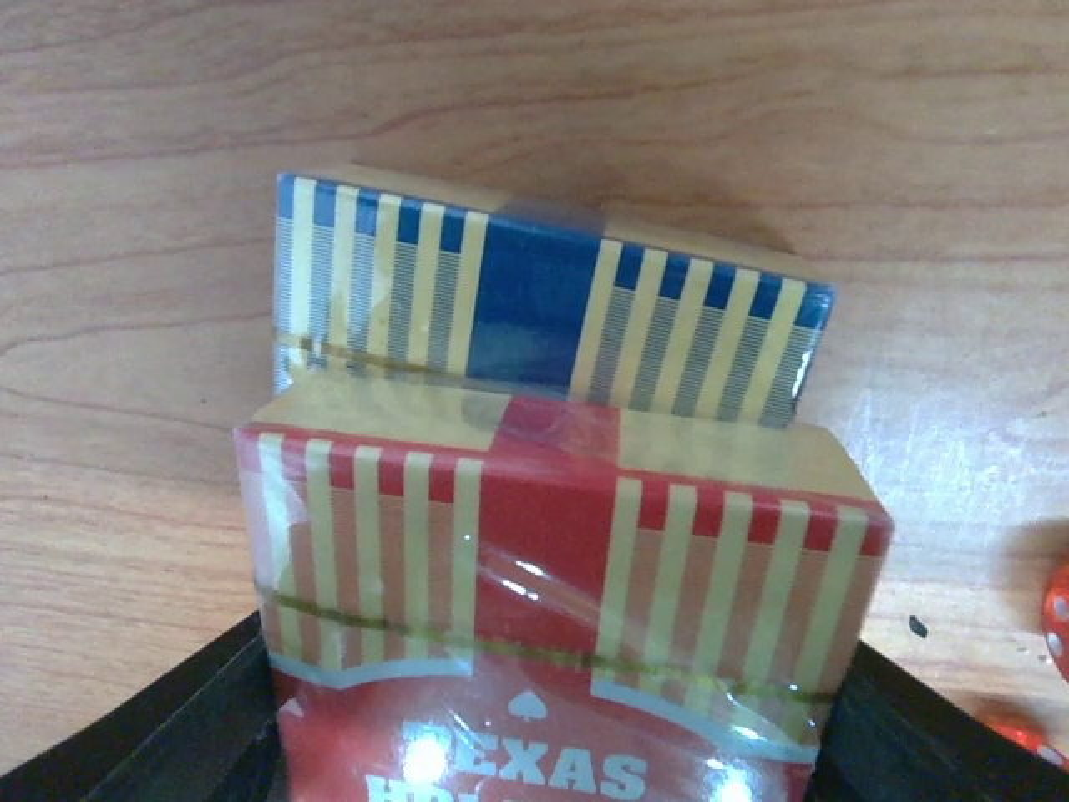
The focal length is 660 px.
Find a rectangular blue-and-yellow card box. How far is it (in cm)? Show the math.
Location: (410, 271)
Opposite edges: (275, 275), (827, 314)
Size in pixels = √((827 − 275)² + (314 − 275)²) = 553 px
True size ≈ 6.4 cm
Distance = focal length × true size ÷ size in pixels = 660 × 6.4 ÷ 553 = 7.6 cm
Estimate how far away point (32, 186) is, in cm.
10.1
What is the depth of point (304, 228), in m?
0.08
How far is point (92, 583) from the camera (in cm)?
13.3
